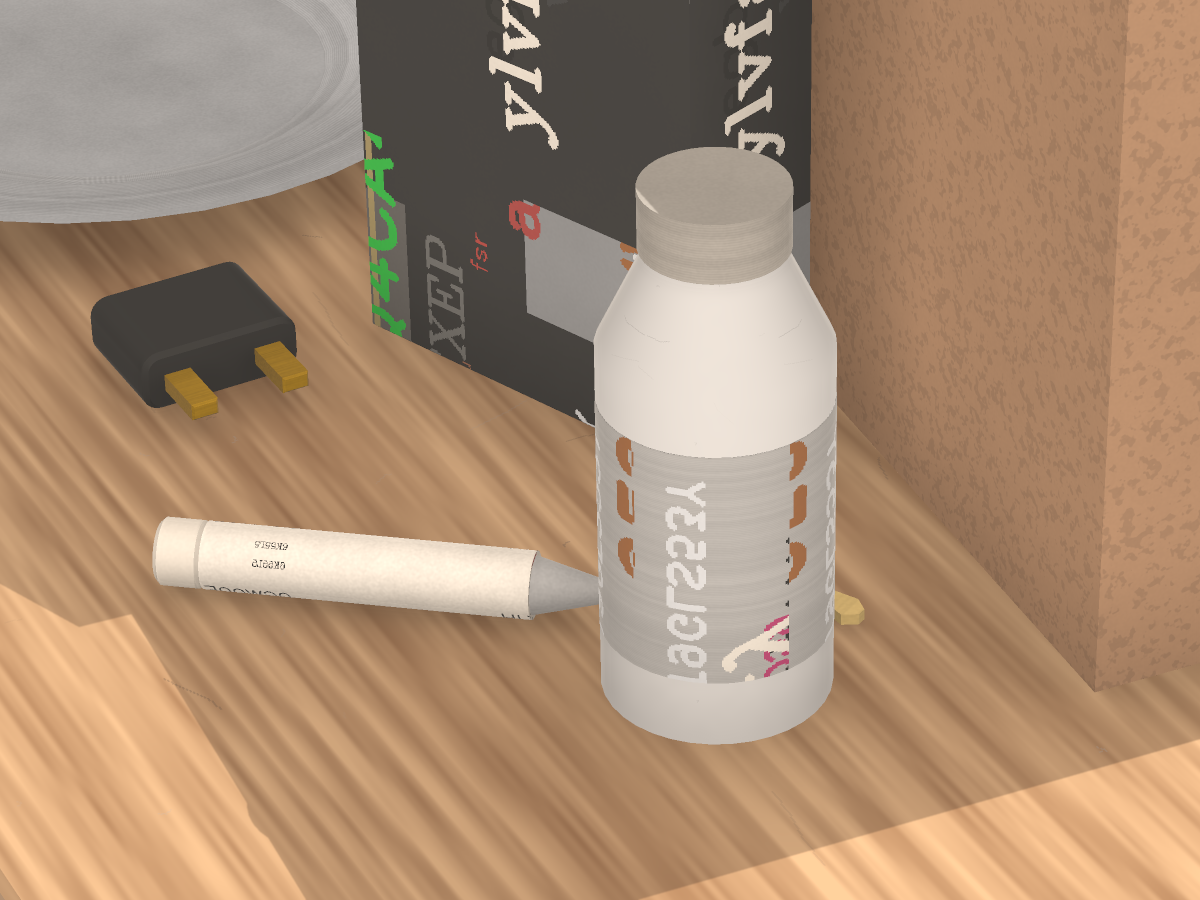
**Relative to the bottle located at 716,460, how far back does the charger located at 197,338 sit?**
0.142 m

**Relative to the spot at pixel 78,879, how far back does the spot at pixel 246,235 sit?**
0.204 m

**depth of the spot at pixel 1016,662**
0.947 m

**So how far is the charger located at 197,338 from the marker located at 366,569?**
0.096 m

